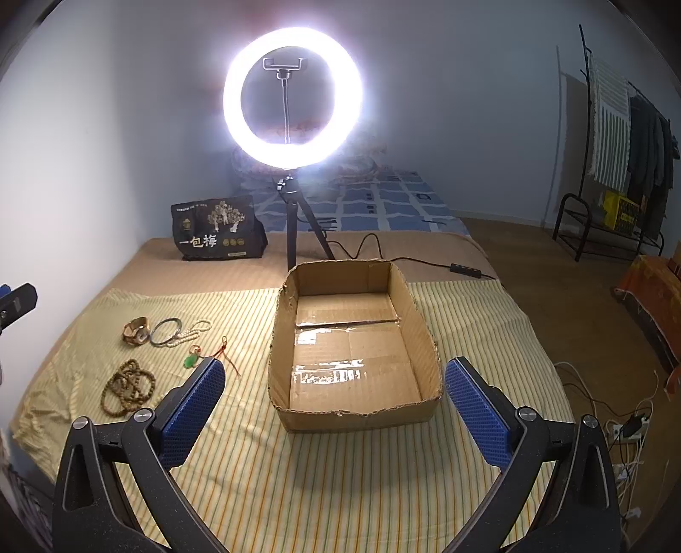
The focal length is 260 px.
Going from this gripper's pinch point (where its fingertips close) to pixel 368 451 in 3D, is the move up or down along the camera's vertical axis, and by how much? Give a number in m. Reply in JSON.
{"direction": "down", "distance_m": 0.139}

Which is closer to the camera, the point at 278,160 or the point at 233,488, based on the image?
the point at 233,488

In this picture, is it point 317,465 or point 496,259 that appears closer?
point 317,465

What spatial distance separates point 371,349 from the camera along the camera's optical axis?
0.35 metres

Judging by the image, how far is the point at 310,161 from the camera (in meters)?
0.41

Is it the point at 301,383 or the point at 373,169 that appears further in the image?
the point at 373,169

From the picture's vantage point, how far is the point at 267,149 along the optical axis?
1.363ft

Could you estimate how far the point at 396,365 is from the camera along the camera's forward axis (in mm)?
319

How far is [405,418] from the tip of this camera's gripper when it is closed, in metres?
0.16

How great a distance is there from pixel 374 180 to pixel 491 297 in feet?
3.29

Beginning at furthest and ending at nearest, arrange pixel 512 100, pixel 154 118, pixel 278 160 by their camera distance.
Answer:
pixel 512 100 → pixel 154 118 → pixel 278 160

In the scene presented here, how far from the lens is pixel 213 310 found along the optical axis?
1.423 ft

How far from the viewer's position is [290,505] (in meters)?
0.18

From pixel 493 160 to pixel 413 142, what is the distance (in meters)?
0.60

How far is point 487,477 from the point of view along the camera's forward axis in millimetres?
181

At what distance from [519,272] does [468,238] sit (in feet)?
2.44

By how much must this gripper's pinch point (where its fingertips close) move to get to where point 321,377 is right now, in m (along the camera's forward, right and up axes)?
(0.181, -0.019, -0.082)

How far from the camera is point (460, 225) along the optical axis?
2.460 ft

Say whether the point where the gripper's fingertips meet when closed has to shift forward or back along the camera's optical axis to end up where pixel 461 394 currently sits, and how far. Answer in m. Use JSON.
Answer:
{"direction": "back", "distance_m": 0.040}

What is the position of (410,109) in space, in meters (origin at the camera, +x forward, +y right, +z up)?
(1.340, 0.474, 1.089)

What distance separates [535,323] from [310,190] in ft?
3.67

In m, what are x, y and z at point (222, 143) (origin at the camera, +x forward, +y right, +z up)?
(1.080, -0.557, 0.693)

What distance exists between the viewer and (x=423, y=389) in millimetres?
276

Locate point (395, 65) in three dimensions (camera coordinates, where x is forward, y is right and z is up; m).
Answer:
(1.179, 0.375, 1.349)

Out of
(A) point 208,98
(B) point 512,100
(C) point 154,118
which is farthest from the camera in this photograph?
(B) point 512,100

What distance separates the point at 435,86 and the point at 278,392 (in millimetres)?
1807

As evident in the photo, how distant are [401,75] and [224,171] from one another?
1.22m
